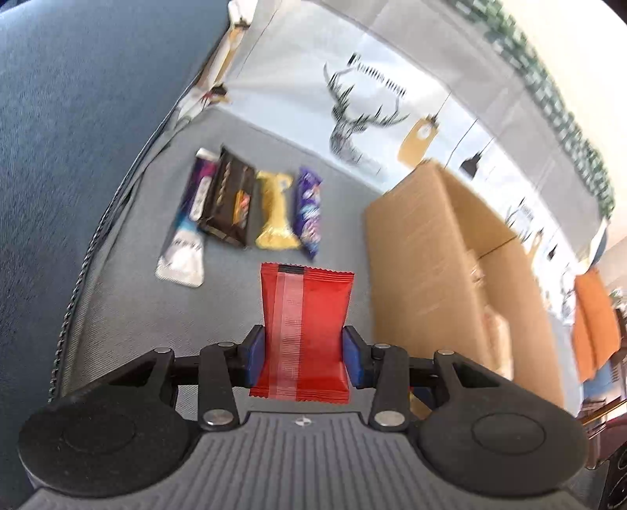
Does the cloth at <353, 114> appear closer to the camera than the box at <451, 275> in this picture? Answer yes or no. Answer: No
What depth does the camera see the flat red packet at <306, 314> at (m)? Use a full sentence. Answer: Relative to the camera, the flat red packet at <306, 314> sits at a depth of 0.153 m.
Which one is more in the foreground, the surface at <263, 97> or the surface at <101, 243>? Use a full sentence. Answer: Comparing the surface at <263, 97> with the surface at <101, 243>, the nearer to the camera is the surface at <101, 243>.
What's the camera's distance to the surface at <471, 342> (m)? Use a full sentence. Answer: From the viewpoint of this photo, the surface at <471, 342> is 0.205 m away.
how about the surface at <389, 99>, is it farther than 1 m from the camera
Answer yes or no. Answer: No
Is the surface at <507, 303> further back in the scene than the surface at <469, 461>? Answer yes or no. Answer: Yes
What depth does the camera see the surface at <520, 101> at (m)? Use a full sentence. Answer: In this image, the depth of the surface at <520, 101> is roughly 0.472 m.
